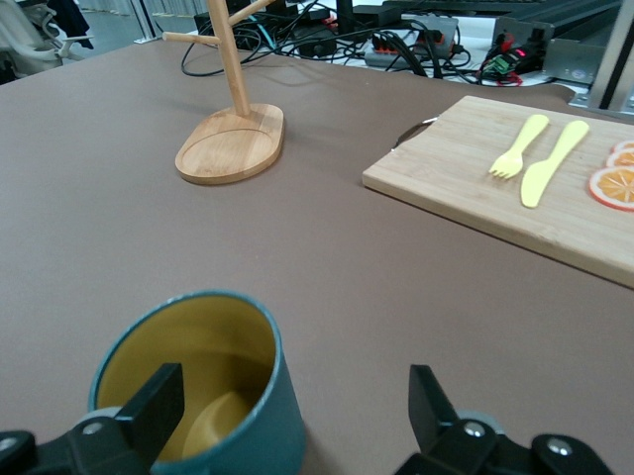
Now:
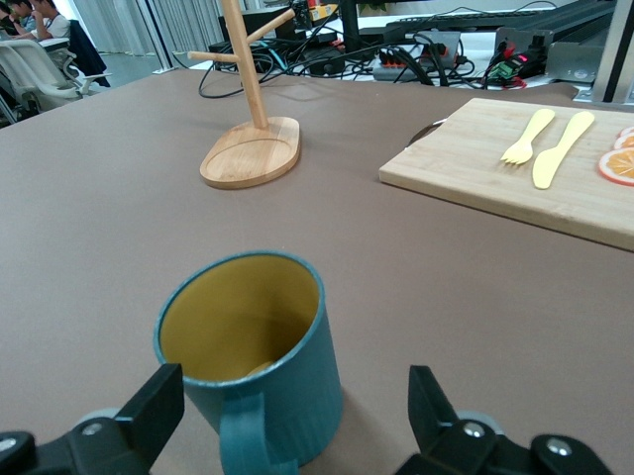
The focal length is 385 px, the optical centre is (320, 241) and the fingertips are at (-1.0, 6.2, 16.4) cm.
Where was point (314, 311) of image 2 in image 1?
[272, 357]
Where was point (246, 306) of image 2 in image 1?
[205, 341]
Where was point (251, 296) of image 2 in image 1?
[210, 331]
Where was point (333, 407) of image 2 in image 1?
[293, 455]
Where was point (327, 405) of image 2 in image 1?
[288, 453]
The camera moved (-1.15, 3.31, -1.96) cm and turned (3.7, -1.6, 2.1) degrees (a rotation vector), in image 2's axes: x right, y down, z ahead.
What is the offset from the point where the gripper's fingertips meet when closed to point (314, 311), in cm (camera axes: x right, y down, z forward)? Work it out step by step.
Same point in image 1: (272, 357)
Lens distortion: small
With the camera's turn undone = (272, 357) rotated by (-3.7, 1.6, -2.1) degrees = (287, 386)
Shift in y = 386 - 311 = 75 px
Pixels from centre = 386 - 241 = 145 px
Depth = (focal length · move down - pixels from centre · move ahead) / shift = (385 · 3.31 - 145 · (-1.96)) / 75 = (1274.35 - (-284.2)) / 75 = 1558.55 / 75 = 20.8 cm
Right of the camera = (x - centre x) · depth / focal length = (314 - 320) · 20.8 / 385 = -0.3 cm
Down from the camera = (y - centre y) · depth / focal length = (311 - 241) · 20.8 / 385 = 3.8 cm
Offset = (right, down, depth) - fingertips = (-0.3, 3.8, 20.8) - (-1.0, 6.2, 16.4) = (0.7, -2.4, 4.4) cm
Between the fingers? no
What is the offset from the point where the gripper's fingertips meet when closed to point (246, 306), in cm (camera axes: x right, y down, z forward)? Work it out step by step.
Same point in image 1: (205, 341)
Lens distortion: small
With the camera's turn undone = (205, 341) rotated by (-3.7, 1.6, -2.1) degrees = (219, 371)
Shift in y = 371 - 306 = 65 px
Pixels from centre = 371 - 241 = 130 px
Depth = (focal length · move down - pixels from centre · move ahead) / shift = (385 · 3.31 - 130 · (-1.96)) / 65 = (1274.35 - (-254.8)) / 65 = 1529.15 / 65 = 23.5 cm
Right of the camera = (x - centre x) · depth / focal length = (246 - 320) · 23.5 / 385 = -4.5 cm
Down from the camera = (y - centre y) · depth / focal length = (306 - 241) · 23.5 / 385 = 4.0 cm
Offset = (right, down, depth) - fingertips = (-4.5, 4.0, 23.5) - (-1.0, 6.2, 16.4) = (-3.5, -2.2, 7.1) cm
Between the fingers? no
